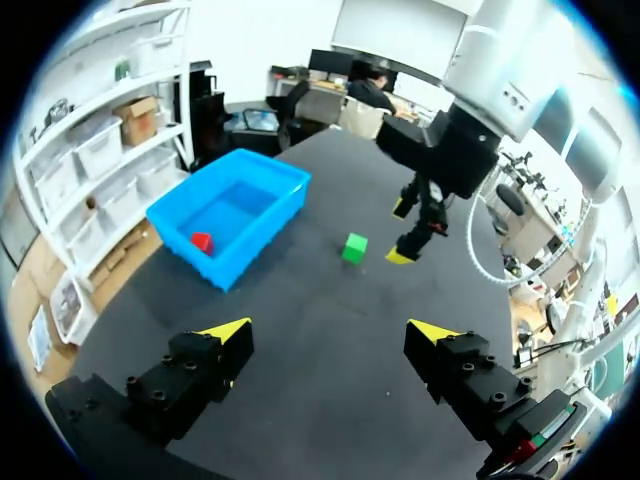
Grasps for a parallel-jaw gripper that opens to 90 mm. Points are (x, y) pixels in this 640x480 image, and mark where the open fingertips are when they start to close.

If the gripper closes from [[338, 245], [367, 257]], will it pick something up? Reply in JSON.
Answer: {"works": true}

